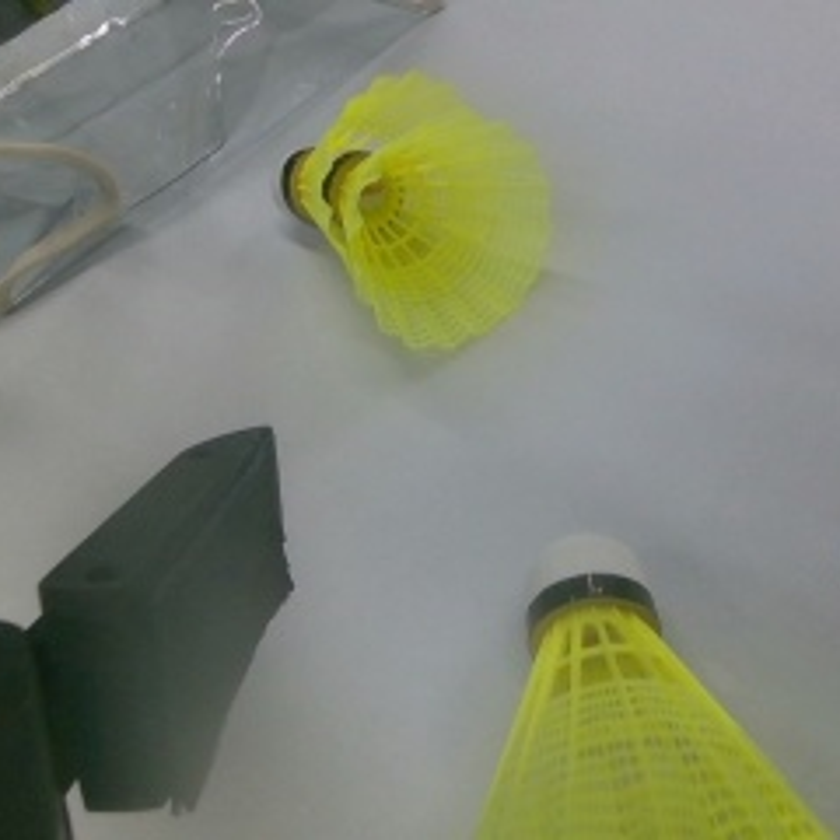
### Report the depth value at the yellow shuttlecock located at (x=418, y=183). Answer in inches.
10 inches

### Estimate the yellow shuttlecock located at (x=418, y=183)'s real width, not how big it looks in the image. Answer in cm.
6 centimeters

